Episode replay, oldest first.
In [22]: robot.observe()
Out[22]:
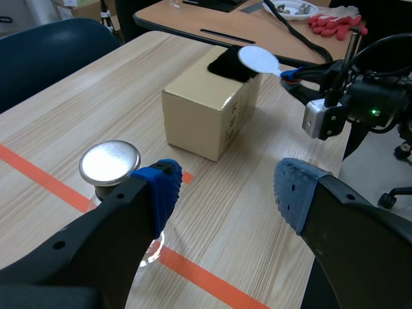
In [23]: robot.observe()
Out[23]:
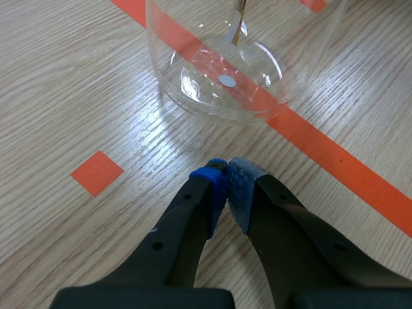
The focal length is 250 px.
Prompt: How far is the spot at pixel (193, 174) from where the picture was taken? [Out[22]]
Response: about 39.3 cm

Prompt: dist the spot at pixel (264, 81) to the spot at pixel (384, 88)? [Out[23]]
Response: about 8.5 cm

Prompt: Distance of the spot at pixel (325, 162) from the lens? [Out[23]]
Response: about 14.6 cm

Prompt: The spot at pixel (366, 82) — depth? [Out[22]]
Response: about 31.2 cm

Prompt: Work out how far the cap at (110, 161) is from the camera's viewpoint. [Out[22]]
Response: about 20.8 cm

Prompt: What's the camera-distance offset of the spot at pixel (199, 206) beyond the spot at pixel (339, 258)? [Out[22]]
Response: about 26.4 cm

